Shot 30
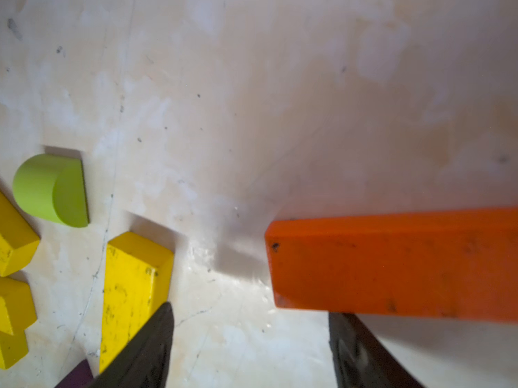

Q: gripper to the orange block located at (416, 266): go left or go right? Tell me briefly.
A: Confirmed: right.
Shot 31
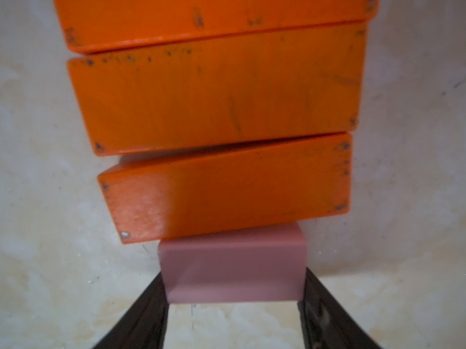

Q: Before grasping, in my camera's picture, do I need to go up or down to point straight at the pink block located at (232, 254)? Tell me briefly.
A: Up, toward the pink block located at (232, 254).
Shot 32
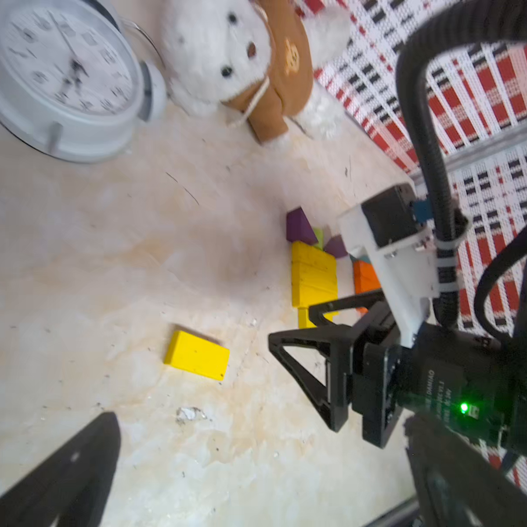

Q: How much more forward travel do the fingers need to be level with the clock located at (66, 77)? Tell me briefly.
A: Still 7.8in.
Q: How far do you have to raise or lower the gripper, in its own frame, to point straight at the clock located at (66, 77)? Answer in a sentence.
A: Offset is 4.0in up.
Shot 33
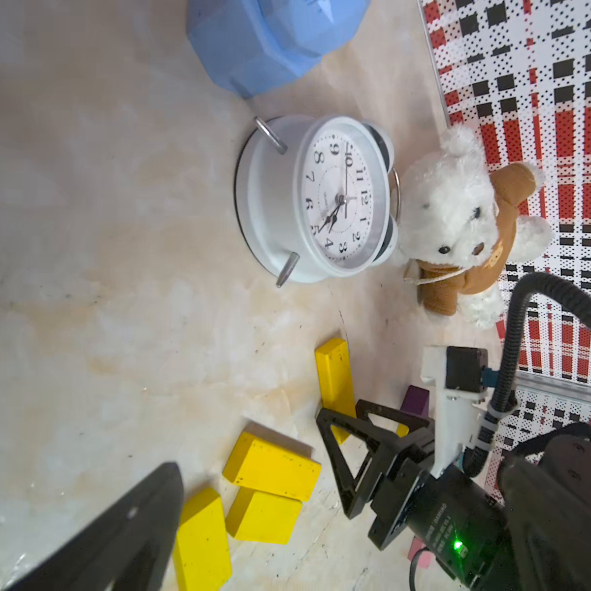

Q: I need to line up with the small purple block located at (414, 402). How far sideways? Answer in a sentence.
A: It's 3.6in to the right.
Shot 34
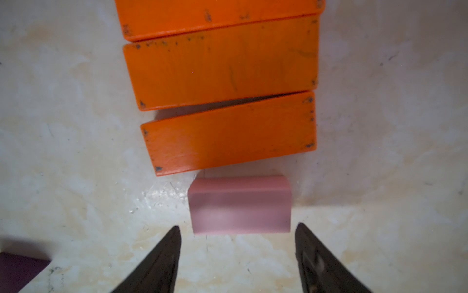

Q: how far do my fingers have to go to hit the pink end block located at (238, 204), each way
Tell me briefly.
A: 0.1in to the right, 0.7in up and 0.3in forward from the fingertips.
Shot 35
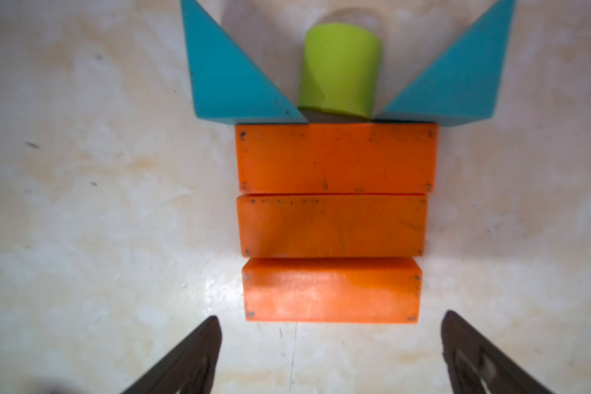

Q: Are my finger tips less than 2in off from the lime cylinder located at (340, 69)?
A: No.
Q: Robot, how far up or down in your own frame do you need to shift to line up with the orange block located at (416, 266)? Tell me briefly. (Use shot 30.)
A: 1.4in up.
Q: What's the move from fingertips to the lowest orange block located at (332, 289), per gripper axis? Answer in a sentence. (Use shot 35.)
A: Travel 0.1in to the right, 0.1in up and 0.8in forward.
